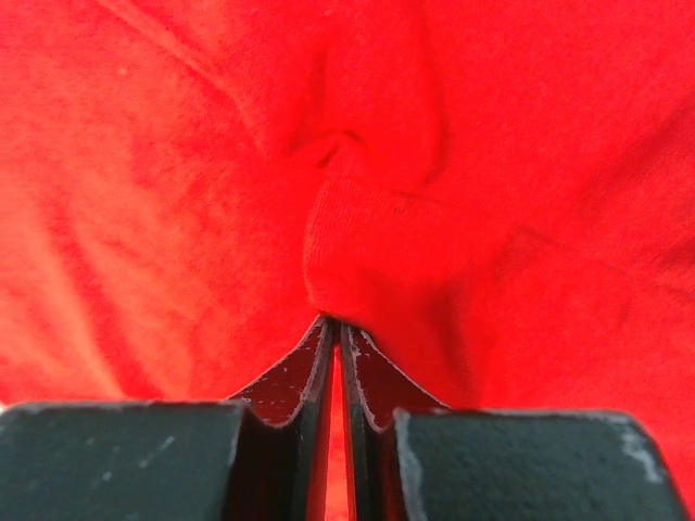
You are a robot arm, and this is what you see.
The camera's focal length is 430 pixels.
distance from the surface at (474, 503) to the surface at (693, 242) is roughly 14.0 centimetres
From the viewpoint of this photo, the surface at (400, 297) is 14.4 centimetres away.
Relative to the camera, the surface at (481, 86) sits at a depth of 11.9 centimetres.
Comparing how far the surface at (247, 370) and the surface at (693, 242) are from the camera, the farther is the surface at (247, 370).
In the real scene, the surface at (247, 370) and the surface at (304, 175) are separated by 8.5 centimetres, point to point.
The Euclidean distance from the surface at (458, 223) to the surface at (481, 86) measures 4.0 centimetres.
